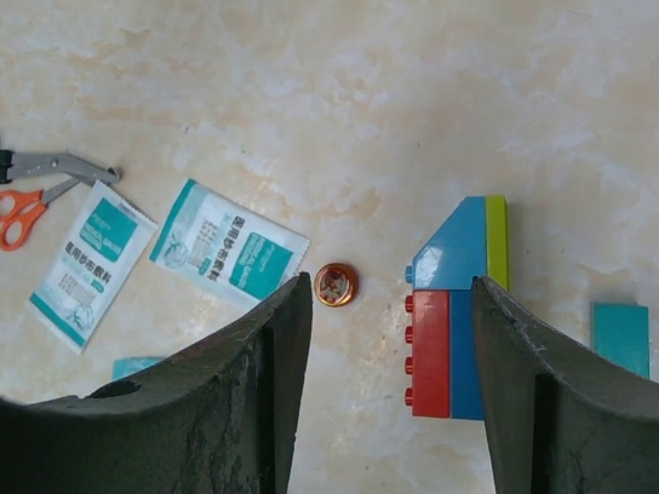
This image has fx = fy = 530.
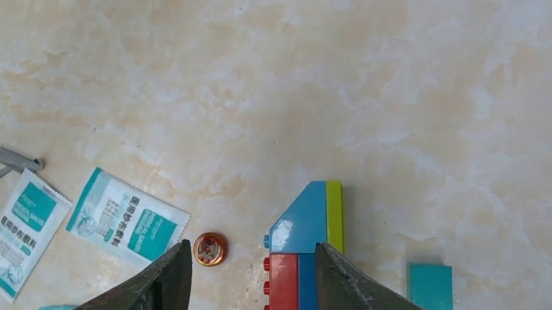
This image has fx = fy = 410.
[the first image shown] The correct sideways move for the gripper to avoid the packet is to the right.
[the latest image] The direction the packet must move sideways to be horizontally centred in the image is right.
